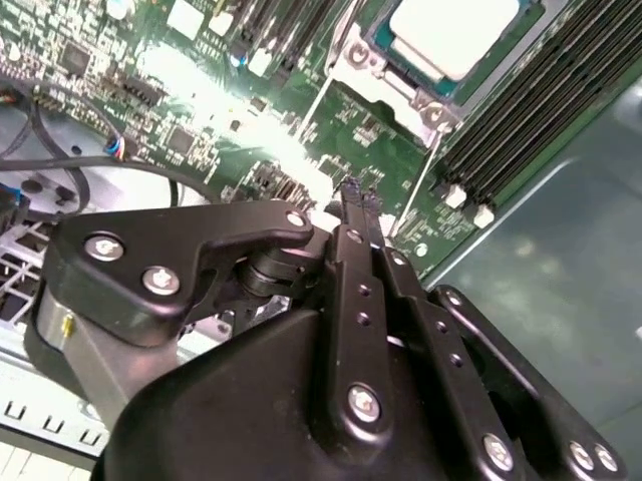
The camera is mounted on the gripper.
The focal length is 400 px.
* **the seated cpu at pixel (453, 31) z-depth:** 16.9 cm
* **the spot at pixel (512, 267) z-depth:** 22.0 cm
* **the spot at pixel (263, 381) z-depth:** 6.5 cm
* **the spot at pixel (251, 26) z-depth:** 17.1 cm
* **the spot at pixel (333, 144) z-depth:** 20.6 cm
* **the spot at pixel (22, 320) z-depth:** 17.8 cm
